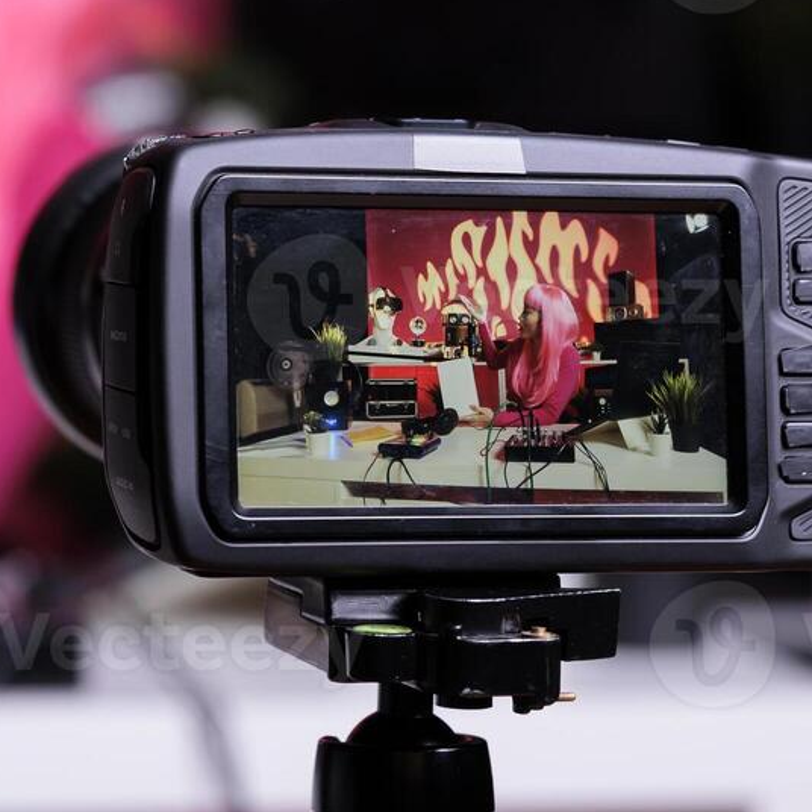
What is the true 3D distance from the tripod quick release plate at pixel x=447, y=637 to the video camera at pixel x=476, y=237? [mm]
~89 millimetres
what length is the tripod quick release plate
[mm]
~77 millimetres
